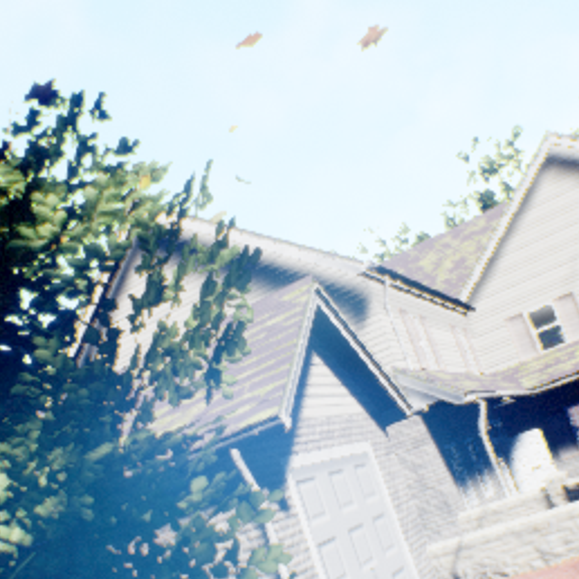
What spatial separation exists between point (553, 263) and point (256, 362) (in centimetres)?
1712

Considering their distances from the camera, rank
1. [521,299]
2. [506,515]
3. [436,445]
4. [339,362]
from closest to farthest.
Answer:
1. [339,362]
2. [506,515]
3. [436,445]
4. [521,299]

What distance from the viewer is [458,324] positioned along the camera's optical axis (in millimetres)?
24169

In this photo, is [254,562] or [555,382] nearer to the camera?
[254,562]

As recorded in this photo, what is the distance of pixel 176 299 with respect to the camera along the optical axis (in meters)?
2.15

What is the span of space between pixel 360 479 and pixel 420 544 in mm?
2144

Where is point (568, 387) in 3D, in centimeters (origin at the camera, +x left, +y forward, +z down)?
(-936, 2377, 335)

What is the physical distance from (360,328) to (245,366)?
6.64 meters

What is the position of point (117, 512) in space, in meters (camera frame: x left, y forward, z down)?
(0.60, 2.46, 0.79)

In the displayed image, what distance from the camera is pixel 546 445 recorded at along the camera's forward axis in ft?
78.1

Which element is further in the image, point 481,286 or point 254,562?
point 481,286

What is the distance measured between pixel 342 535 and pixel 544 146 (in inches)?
726

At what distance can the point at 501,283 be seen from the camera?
993 inches

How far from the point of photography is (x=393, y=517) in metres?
12.2

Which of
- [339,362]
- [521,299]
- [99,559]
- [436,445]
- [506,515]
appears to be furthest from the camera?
[521,299]

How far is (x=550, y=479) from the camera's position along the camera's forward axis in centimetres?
1441

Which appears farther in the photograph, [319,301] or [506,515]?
[506,515]

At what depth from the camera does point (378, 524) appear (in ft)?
38.2

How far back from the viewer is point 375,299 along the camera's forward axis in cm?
1684

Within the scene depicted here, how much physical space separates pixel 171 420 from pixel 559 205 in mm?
18628

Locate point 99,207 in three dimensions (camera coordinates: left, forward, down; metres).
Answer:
(0.67, 2.57, -0.28)

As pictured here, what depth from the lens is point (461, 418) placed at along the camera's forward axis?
62.8 feet

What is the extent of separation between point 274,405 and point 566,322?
17.8 m
